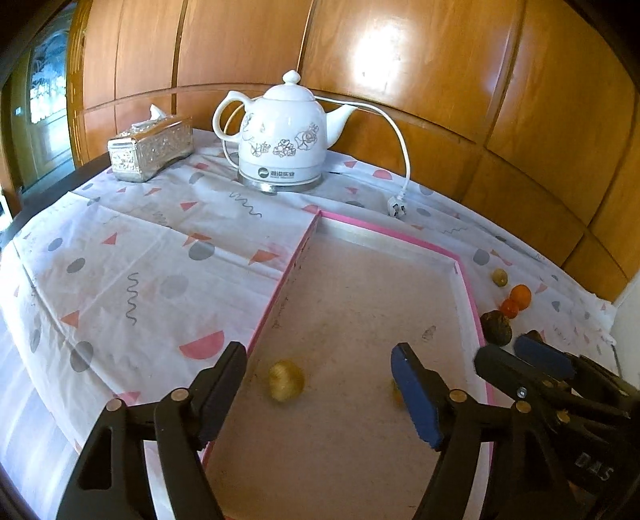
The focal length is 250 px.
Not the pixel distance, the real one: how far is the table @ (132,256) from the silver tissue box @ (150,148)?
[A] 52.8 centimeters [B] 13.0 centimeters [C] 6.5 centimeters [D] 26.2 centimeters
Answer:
D
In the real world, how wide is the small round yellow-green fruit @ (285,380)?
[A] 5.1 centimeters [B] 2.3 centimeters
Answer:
B
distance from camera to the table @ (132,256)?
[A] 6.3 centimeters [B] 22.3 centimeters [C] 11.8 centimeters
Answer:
B
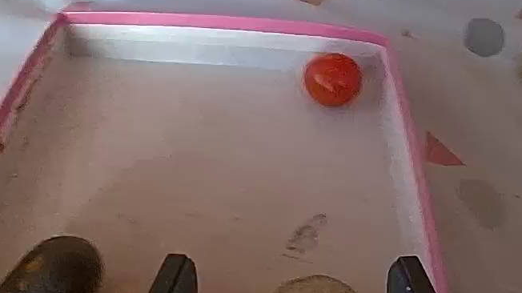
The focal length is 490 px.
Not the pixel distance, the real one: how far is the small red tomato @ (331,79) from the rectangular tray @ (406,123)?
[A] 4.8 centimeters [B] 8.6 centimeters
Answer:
A
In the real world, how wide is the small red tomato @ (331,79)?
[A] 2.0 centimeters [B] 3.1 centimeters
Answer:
B
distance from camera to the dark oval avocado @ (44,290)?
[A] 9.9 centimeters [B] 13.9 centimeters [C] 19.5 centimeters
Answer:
B
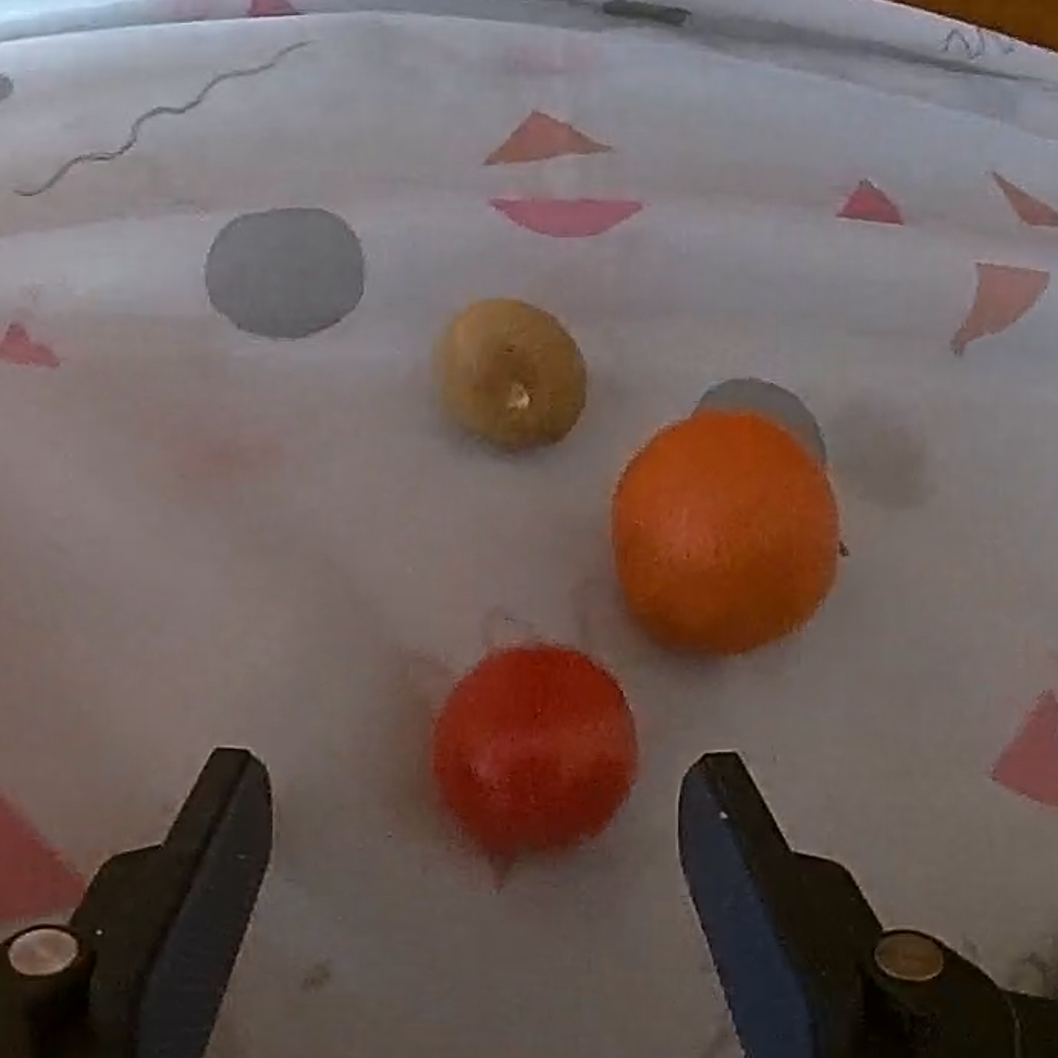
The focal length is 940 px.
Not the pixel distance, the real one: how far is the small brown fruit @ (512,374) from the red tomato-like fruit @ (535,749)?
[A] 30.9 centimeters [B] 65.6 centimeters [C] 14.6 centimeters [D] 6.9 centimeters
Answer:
D
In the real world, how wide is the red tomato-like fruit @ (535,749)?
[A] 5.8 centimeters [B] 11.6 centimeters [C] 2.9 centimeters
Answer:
C
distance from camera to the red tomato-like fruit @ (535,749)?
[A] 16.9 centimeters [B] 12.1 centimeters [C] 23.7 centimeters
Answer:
B
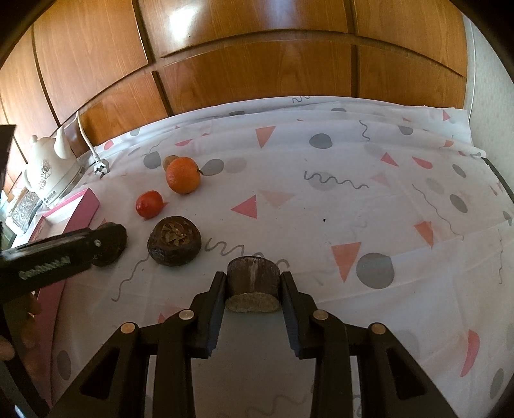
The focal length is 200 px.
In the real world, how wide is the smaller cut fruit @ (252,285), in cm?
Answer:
2.8 centimeters
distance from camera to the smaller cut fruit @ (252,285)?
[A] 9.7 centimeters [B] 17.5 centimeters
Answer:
A
